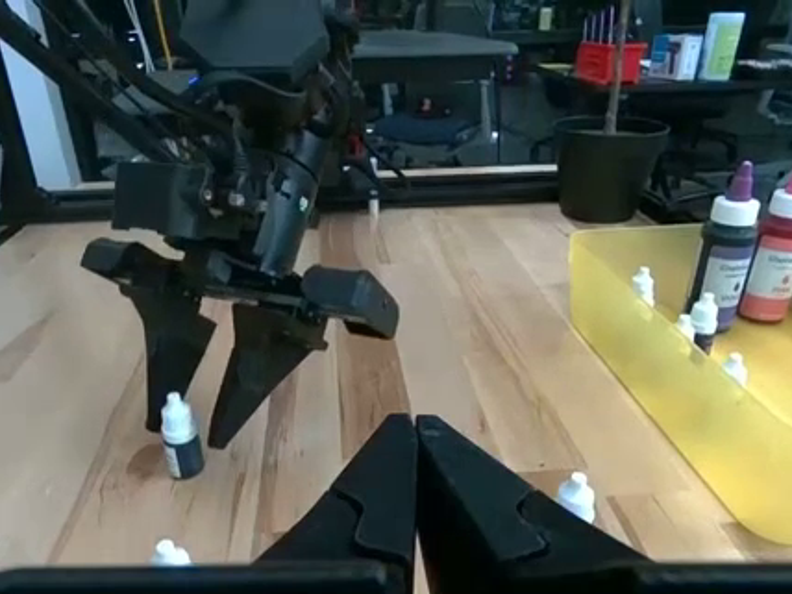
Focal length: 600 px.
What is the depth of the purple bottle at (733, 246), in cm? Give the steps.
Actual span ≈ 3.4 cm
Edges: (701, 239), (752, 251)
Span in the image = √((752 − 701)² + (251 − 239)²) = 52 px
Distance from the camera = focal length × actual span / span in the image = 600 × 3.4 / 52 = 39.2 cm
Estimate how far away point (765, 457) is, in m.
0.262
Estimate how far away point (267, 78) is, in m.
0.269
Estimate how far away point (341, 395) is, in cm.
38.9
